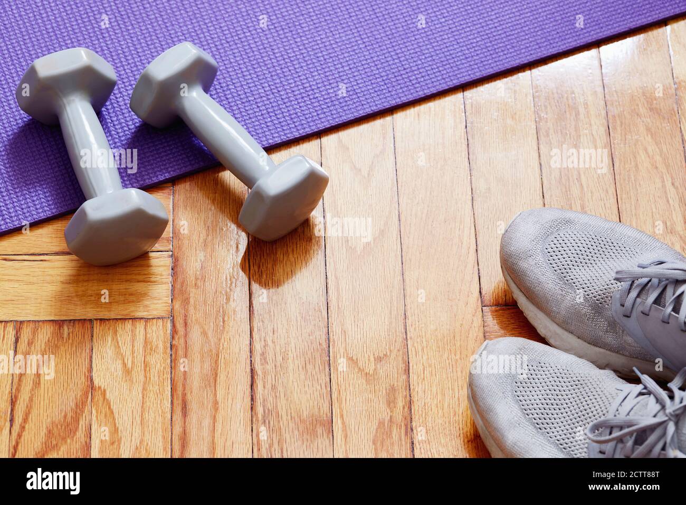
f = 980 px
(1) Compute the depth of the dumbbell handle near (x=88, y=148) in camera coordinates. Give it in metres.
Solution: 0.743
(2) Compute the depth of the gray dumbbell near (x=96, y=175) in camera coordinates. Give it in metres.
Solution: 0.733
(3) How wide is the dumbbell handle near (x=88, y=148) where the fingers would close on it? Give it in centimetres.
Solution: 3.0
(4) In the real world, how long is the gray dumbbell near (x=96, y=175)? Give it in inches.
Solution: 6.5
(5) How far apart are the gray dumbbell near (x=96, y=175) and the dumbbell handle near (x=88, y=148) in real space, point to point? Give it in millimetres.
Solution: 25
